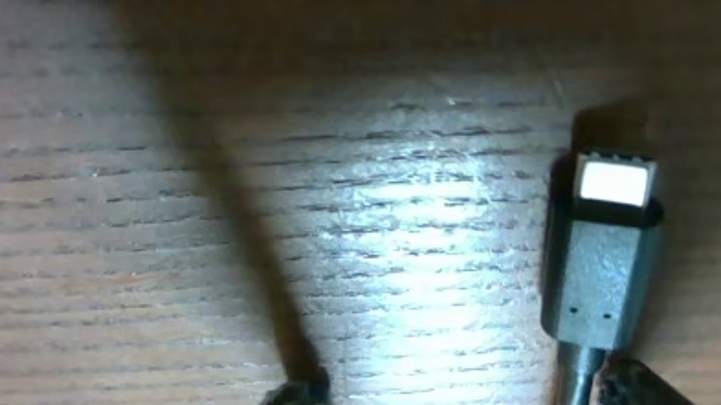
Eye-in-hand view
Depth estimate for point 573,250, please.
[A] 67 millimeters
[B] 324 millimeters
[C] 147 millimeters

A

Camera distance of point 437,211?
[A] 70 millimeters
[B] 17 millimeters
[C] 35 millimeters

A

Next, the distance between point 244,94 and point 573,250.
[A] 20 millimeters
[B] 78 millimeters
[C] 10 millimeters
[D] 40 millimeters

D

